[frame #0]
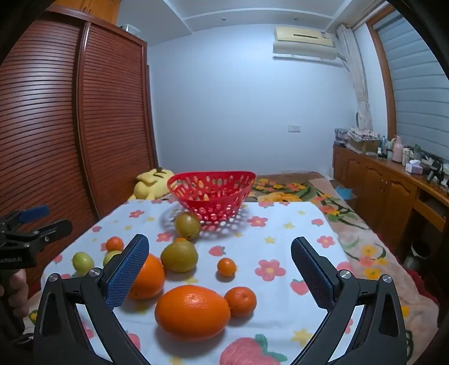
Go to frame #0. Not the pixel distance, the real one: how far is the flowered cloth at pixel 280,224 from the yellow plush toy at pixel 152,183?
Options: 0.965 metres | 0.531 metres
0.965 metres
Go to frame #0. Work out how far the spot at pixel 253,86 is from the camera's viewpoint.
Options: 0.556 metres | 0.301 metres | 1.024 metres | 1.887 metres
1.887 metres
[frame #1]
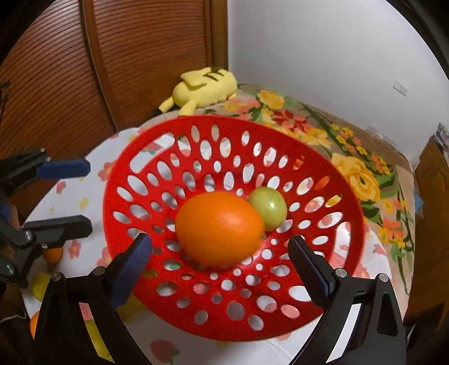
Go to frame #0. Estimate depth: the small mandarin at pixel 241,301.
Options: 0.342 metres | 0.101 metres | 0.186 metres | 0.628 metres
0.186 metres
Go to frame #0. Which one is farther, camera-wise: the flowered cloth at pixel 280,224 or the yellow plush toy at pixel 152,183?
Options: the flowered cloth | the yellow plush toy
the yellow plush toy
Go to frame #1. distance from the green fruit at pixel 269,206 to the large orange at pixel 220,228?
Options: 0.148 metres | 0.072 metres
0.072 metres
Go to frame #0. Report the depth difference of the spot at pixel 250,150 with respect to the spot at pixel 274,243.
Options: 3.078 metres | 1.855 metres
1.855 metres
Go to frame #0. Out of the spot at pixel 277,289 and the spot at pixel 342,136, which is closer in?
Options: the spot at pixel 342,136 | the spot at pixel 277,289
the spot at pixel 277,289
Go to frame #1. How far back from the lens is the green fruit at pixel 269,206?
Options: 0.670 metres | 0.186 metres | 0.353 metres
0.186 metres
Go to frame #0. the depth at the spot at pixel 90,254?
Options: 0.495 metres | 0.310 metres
0.310 metres
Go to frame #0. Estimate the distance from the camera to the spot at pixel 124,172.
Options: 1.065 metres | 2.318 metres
1.065 metres
